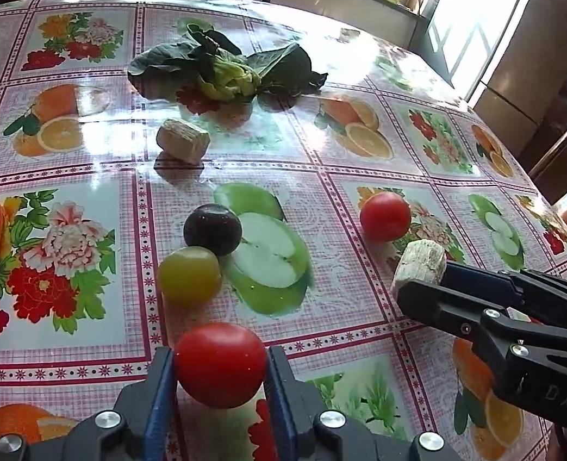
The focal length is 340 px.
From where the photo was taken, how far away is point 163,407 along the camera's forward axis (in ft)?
0.251

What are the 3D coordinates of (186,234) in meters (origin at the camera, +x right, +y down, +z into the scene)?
(-0.045, 0.002, 0.151)

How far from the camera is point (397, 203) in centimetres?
20.0

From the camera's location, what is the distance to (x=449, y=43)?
50.59 inches

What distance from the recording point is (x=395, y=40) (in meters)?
1.505

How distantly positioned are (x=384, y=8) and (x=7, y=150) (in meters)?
1.751

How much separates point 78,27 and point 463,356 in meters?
0.424

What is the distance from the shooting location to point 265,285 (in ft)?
0.534

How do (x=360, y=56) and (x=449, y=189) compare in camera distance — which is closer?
(x=449, y=189)

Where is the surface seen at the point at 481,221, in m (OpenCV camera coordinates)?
(0.191, -0.014, 0.280)

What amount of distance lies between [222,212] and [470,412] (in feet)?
0.589

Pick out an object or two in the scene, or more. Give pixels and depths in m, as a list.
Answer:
- dark plum (211, 232): 0.150 m
- table (344, 76): 0.346 m
- leafy greens (229, 68): 0.236 m

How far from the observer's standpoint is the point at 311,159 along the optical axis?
244 millimetres

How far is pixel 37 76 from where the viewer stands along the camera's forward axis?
208mm

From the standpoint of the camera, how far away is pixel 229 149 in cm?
22.2

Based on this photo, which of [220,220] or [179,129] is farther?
[179,129]

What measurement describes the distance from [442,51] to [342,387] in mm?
1713

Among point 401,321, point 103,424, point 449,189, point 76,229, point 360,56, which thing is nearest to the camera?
point 103,424
